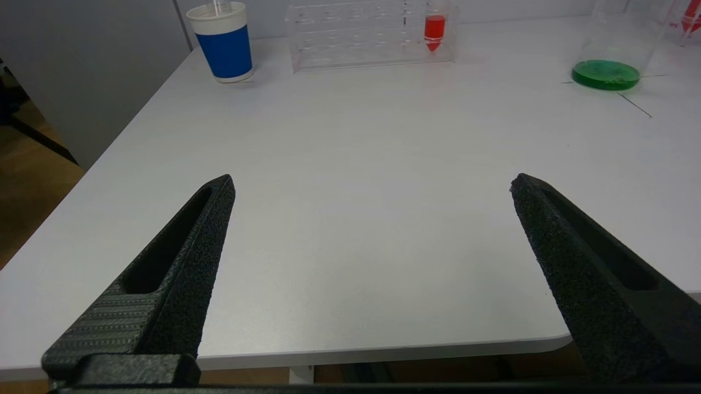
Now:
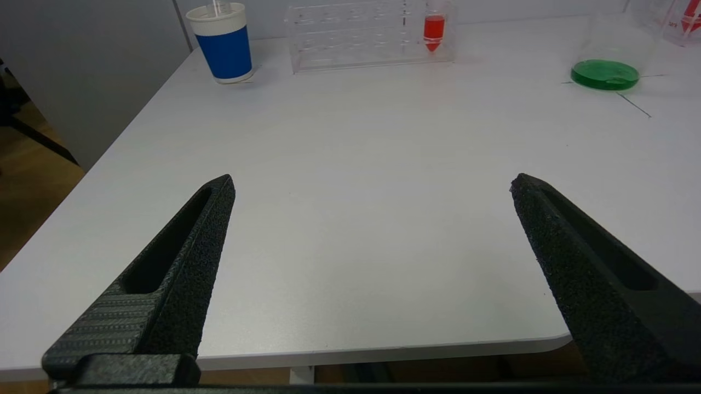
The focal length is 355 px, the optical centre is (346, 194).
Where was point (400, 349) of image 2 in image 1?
[401, 349]
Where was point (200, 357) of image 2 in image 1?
[200, 356]
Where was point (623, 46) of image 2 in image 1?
[624, 46]
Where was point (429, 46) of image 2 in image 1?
[430, 45]
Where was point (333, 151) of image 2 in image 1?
[333, 151]
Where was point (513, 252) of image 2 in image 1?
[514, 252]
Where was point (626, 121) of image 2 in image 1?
[627, 121]
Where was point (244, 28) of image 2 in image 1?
[244, 27]
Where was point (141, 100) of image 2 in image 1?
[140, 99]
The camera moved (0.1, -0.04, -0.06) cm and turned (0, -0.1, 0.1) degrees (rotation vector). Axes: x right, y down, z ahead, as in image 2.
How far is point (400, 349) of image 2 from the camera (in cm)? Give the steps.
In image 1: (401, 349)
Lens distortion: small
Corrected for the turn = (401, 349) rotated by (0, 0.1, -0.1) degrees = (402, 349)
Disparity in x = 402 − 400 = 2 px, too small to triangulate
Depth by eye ≈ 21.2 cm
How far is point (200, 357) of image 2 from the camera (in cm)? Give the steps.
In image 1: (200, 356)
Lens distortion: small
Corrected for the turn = (200, 356) rotated by (0, 0.1, -0.1) degrees = (201, 356)
Disparity in x = 201 − 200 = 1 px, too small to triangulate
Depth by eye ≈ 21.5 cm
